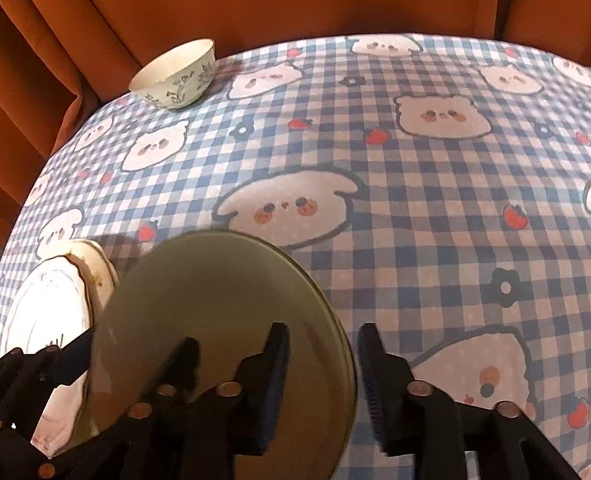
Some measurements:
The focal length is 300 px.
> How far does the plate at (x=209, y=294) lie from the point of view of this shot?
around 141 millimeters
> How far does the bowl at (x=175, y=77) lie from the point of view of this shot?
around 290 millimeters
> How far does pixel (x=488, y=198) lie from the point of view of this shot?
around 203 millimeters
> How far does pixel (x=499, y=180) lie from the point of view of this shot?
around 208 millimeters
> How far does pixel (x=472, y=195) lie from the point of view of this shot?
around 207 millimeters
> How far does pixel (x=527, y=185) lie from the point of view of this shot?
around 199 millimeters
